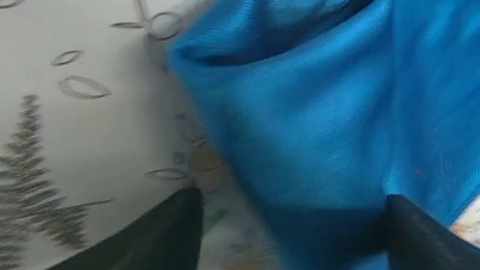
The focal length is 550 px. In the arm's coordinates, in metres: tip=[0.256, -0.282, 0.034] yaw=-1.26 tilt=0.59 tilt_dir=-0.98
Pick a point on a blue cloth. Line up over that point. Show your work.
Blue cloth: at (372, 67)
Spot straight below the gripper: (290, 205)
Offset right in the picture ~ 0.023 m
Offset up in the picture ~ 0.037 m
Picture right, in the arm's axes = (cos(yaw), sin(yaw)) = (cos(-1.26), sin(-1.26)) = (0.306, -0.952)
Picture up, in the arm's axes = (-sin(yaw), cos(yaw)) = (0.952, 0.306)
Move = offset right * picture right + offset up * picture up = 0.023 * (0.306, -0.952) + 0.037 * (0.952, 0.306) = (0.042, -0.011) m
Goal = tip + move = (0.256, -0.282) + (0.042, -0.011) = (0.298, -0.293) m
Distance to move = sqrt(0.042**2 + (-0.011)**2) = 0.043 m
Lined up before the move (within 0.02 m)? 0.043 >= 0.02, so no
